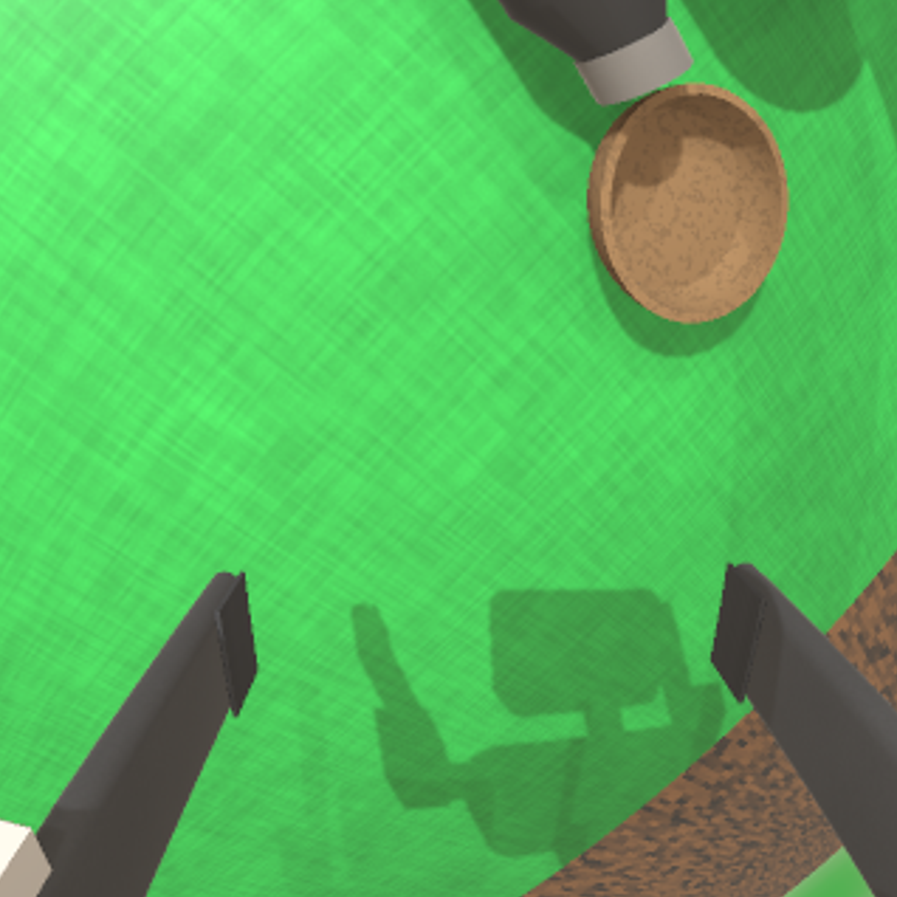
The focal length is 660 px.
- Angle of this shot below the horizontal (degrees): 59
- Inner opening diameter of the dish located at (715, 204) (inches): 3
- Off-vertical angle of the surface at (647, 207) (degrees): 90
